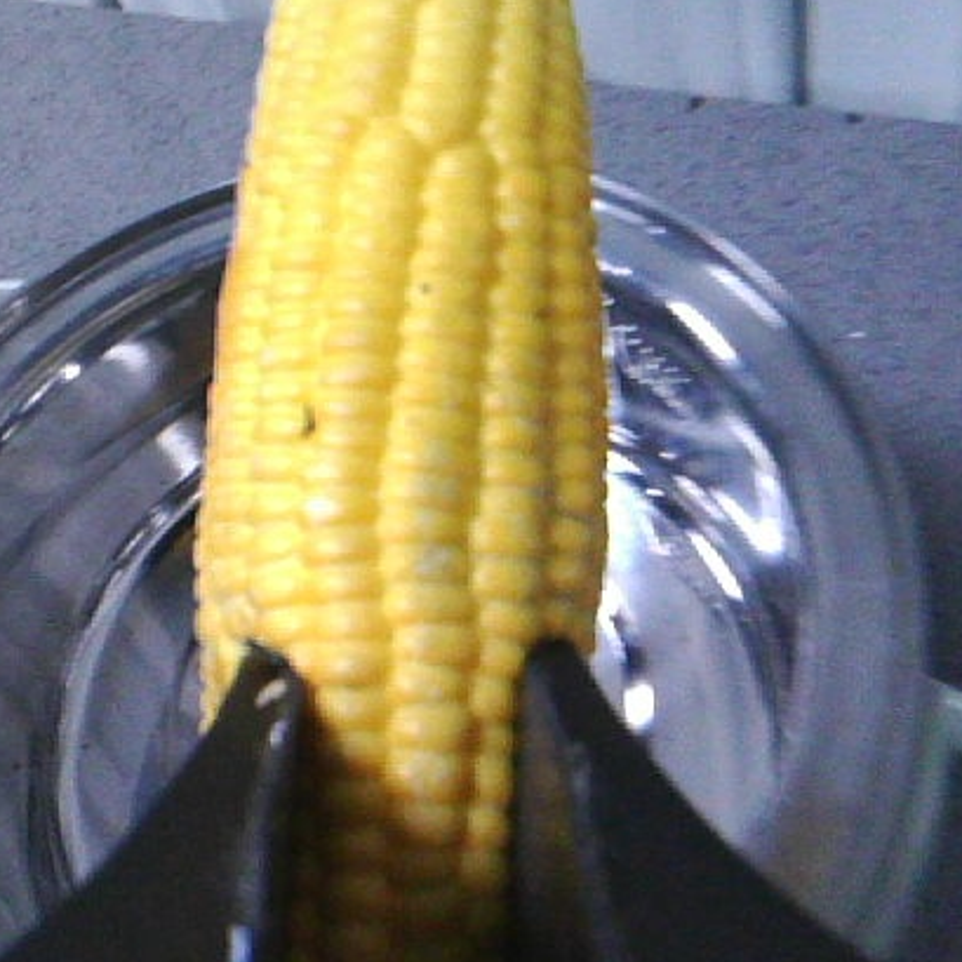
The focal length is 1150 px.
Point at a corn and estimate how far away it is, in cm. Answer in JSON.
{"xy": [401, 511], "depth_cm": 10.3}
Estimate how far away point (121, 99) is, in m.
0.60
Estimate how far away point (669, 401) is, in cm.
27.2
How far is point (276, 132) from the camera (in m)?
0.12
